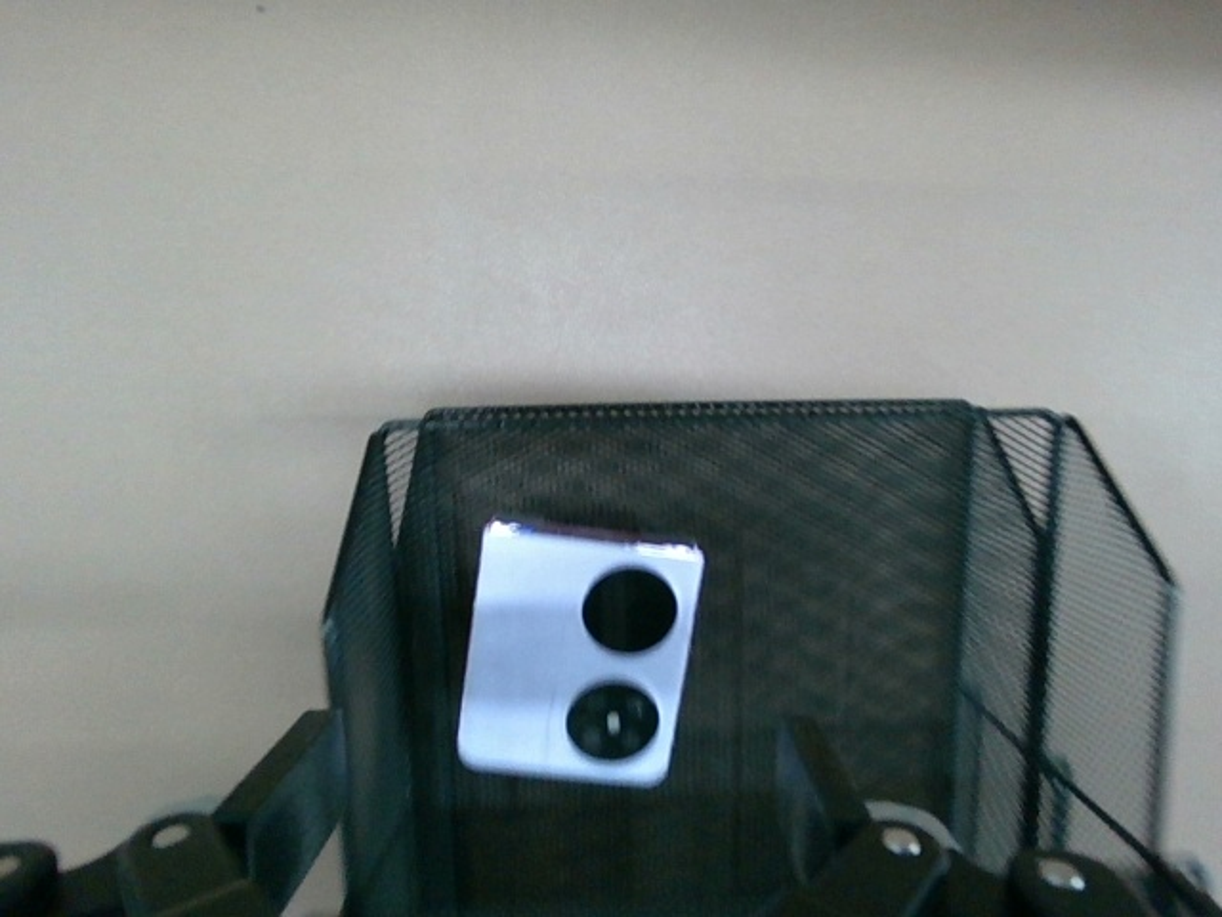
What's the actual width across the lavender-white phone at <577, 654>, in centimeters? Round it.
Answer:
I'd say 7 centimeters.
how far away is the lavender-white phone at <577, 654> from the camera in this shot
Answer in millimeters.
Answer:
246 millimeters, roughly.
